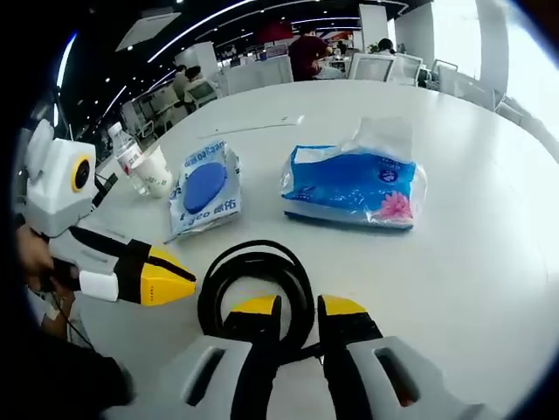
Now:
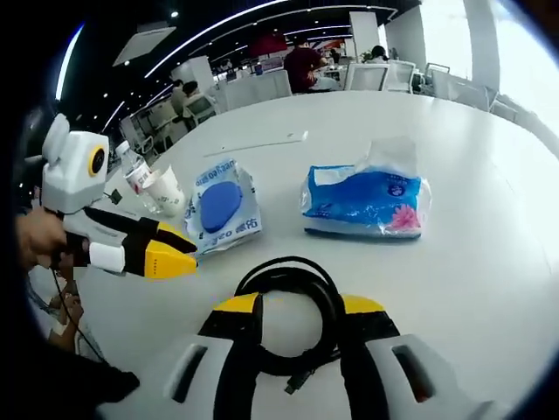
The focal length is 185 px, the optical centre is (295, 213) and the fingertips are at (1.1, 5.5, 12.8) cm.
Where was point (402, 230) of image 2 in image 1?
[392, 220]
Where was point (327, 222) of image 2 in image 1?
[308, 206]
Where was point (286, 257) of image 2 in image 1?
[257, 241]
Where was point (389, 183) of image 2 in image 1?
[381, 167]
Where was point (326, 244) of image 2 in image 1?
[306, 229]
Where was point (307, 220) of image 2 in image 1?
[287, 203]
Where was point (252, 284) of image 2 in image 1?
[223, 269]
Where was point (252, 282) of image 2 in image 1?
[223, 267]
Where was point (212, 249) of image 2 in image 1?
[189, 230]
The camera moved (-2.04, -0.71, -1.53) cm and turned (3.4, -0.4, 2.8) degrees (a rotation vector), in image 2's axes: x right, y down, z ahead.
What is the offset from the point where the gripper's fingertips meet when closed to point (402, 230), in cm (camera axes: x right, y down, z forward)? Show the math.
Match in image 1: (392, 220)
Lens distortion: too large to triangulate
Depth by eye ~ 17.5 cm
Right of the camera ~ 11.4 cm
Down from the camera ~ 1.9 cm
Offset = (right, down, depth) - fingertips = (11.4, 1.9, 17.5) - (1.1, 5.5, 12.8) = (10.3, -3.6, 4.7) cm
Between the fingers? no
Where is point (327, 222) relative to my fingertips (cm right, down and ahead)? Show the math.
Match in image 1: (308, 206)
Lens distortion: small
Without the rotation = (308, 206) rotated by (-3.4, 0.4, -2.8) degrees = (309, 216)
Shift in x = 309 - 327 = -18 px
Pixels from centre = 309 - 295 = 14 px
Depth = (focal length * move right - pixels from centre * move ahead) / shift = (185 * (-2.04) - 14 * (-1.53)) / (-18) = (-377.4 - (-21.42)) / (-18) = -355.98 / (-18) = 19.8 cm
Right of the camera = (x - centre x) * depth / focal length = (327 - 295) * 19.8 / 185 = 3.4 cm
Down from the camera = (y - centre y) * depth / focal length = (222 - 213) * 19.8 / 185 = 1.0 cm
Offset = (right, down, depth) - fingertips = (3.4, 1.0, 19.8) - (1.1, 5.5, 12.8) = (2.3, -4.5, 7.0) cm
Between the fingers? no
